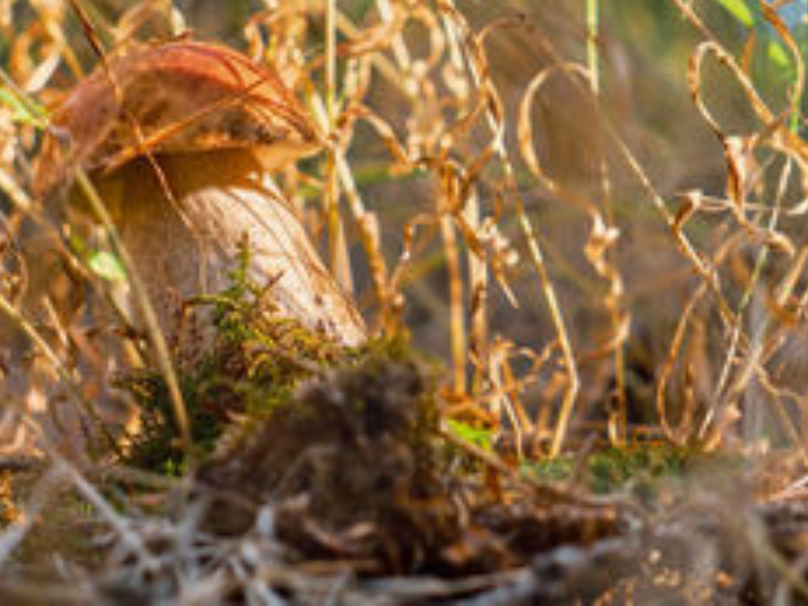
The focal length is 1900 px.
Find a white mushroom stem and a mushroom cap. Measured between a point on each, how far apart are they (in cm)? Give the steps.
White mushroom stem: at (215, 239), depth ≈ 54.7 cm
Mushroom cap: at (173, 113), depth ≈ 52.4 cm
Difference across the image ≈ 3.8 cm
Depth difference = 54.7 − 52.4 = 2.3 cm
Distance = √(difference across the image² + depth difference²) = √(3.8² + 2.3²) = 4.4 cm
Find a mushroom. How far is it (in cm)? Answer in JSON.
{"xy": [197, 183], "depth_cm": 55.4}
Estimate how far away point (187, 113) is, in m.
0.524
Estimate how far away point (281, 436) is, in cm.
37.7
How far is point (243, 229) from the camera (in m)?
0.545
